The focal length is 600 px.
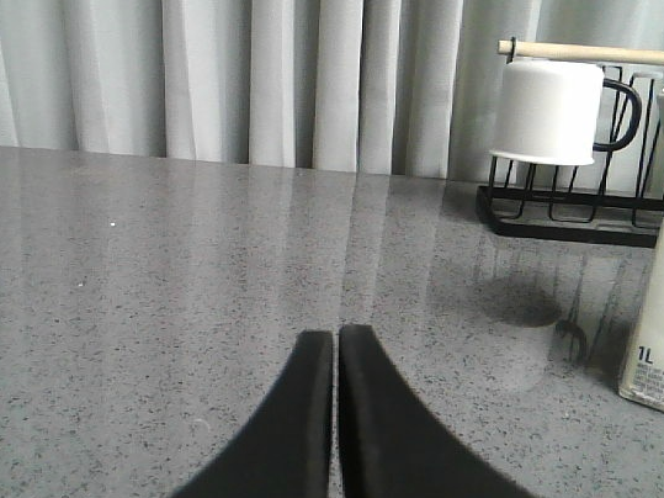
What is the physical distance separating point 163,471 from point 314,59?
59.4cm

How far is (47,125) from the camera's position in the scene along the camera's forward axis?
806mm

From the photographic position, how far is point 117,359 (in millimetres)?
352

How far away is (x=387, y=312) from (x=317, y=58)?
44.1 centimetres

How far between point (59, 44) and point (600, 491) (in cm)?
76.9

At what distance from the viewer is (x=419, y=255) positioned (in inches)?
20.64

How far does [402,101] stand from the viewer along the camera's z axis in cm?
76.7

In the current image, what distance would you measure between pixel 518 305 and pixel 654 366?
0.125 metres

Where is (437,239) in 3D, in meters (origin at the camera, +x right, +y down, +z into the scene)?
(0.100, -0.009, 0.566)

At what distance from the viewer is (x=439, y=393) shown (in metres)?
0.336

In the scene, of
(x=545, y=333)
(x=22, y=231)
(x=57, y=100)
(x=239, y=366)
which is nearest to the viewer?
(x=239, y=366)

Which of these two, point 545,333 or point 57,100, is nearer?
point 545,333

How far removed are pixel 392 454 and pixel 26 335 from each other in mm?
355

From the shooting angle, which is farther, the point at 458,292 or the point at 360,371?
the point at 458,292

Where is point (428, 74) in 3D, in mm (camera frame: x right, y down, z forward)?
(120, -217, 741)

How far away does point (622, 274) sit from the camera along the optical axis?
0.511 metres

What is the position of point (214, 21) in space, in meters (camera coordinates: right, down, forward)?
(-0.145, -0.282, 0.743)

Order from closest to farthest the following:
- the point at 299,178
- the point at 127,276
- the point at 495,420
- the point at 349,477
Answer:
1. the point at 349,477
2. the point at 495,420
3. the point at 127,276
4. the point at 299,178

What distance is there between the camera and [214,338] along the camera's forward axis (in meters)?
0.376

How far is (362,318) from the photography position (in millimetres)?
412

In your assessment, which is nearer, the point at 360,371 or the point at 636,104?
the point at 360,371

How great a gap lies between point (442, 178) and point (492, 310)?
373 millimetres

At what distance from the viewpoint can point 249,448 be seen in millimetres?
77
